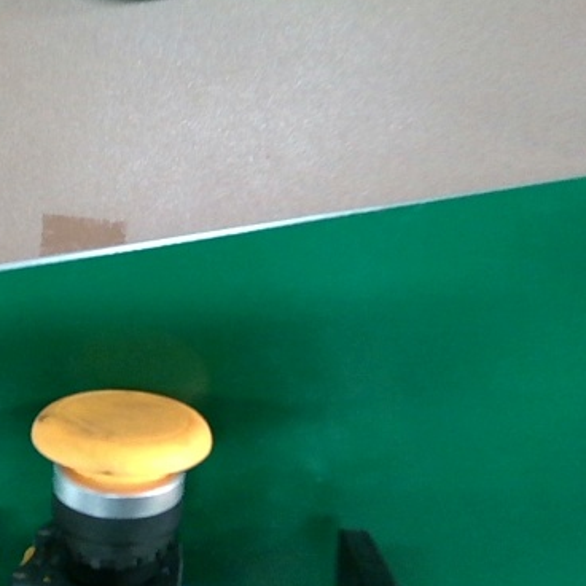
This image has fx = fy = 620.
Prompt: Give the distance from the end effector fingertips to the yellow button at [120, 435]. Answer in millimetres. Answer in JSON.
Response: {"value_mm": 47}

